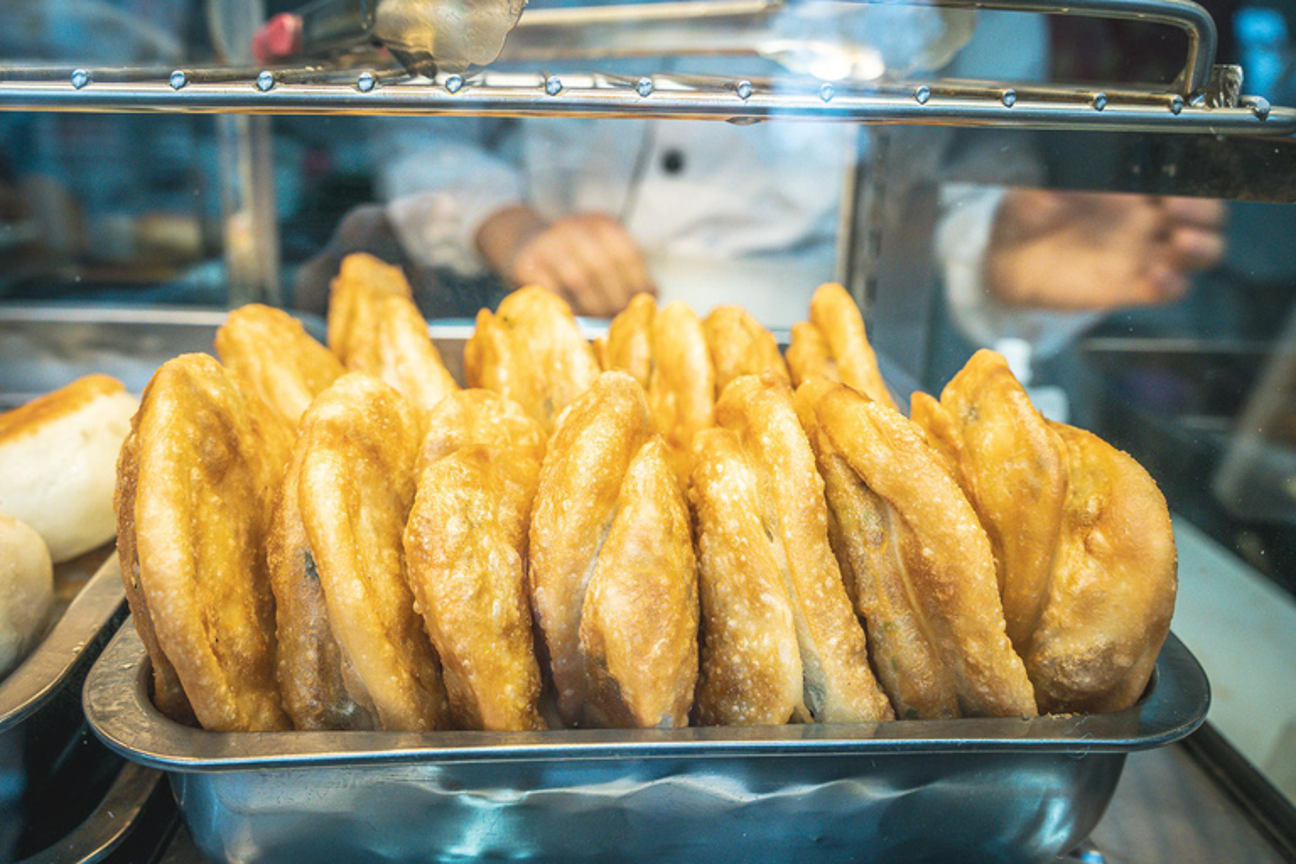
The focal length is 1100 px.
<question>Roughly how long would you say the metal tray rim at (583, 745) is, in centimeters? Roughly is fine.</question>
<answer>33 centimetres.</answer>
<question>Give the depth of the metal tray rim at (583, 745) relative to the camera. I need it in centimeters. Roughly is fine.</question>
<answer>32 centimetres.</answer>
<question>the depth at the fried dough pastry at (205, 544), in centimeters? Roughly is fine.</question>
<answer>34 centimetres.</answer>
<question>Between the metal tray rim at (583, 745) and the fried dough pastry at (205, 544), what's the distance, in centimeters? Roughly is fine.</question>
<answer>13 centimetres.</answer>
